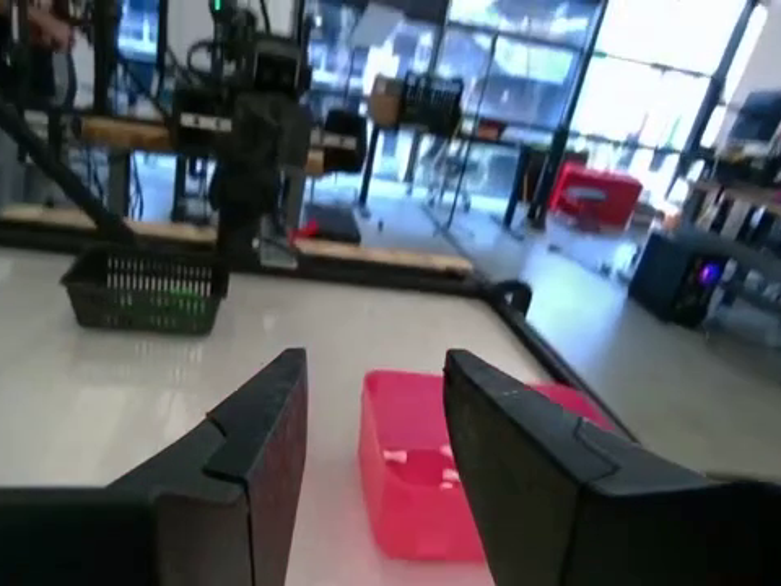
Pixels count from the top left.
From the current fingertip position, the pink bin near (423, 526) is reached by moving 4 centimetres right, 19 centimetres down and 15 centimetres forward.
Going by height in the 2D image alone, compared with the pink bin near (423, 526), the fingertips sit higher.
